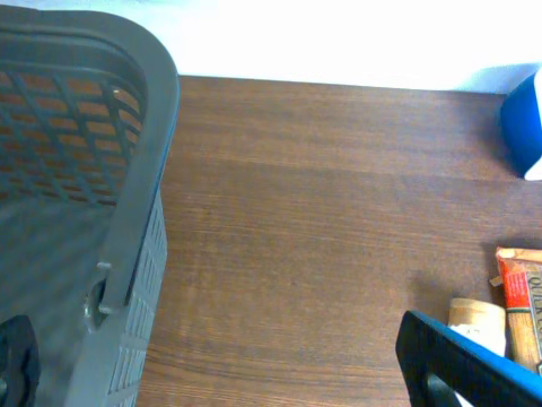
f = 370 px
Q: Tell me whether the grey basket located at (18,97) sits left of the fingers. Answer yes or no.
A: Yes
Q: Please estimate how far the grey basket lies ahead of the gripper tips along its pointing axis.
A: Ignoring sideways offset, the grey basket is ahead of the fingertips along the gripper's axis by 238 millimeters.
Q: on the wrist cam picture how far up or down is the grey basket from where the fingers aim
A: For the arm to point straight at the grey basket, its up/down shift in the gripper's own frame is 19 millimeters up.
